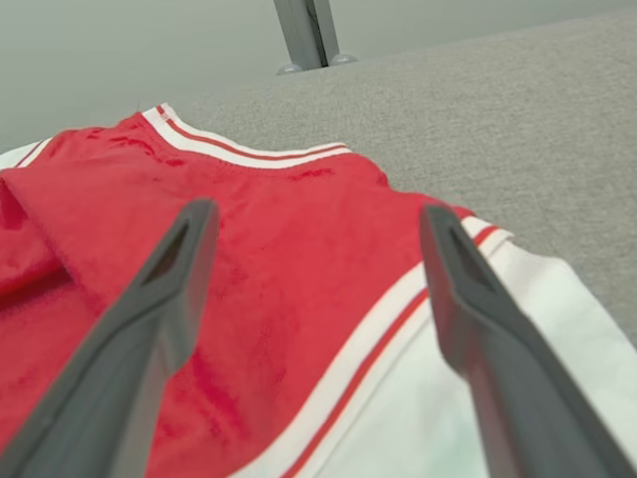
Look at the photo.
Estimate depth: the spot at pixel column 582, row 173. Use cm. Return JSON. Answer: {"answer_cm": 20}
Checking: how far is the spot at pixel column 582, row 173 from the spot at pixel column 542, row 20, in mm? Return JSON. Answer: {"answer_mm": 458}
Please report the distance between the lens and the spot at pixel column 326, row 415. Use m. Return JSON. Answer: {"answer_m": 0.14}
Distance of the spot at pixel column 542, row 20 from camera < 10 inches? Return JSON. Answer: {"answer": false}
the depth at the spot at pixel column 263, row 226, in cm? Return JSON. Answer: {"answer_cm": 21}
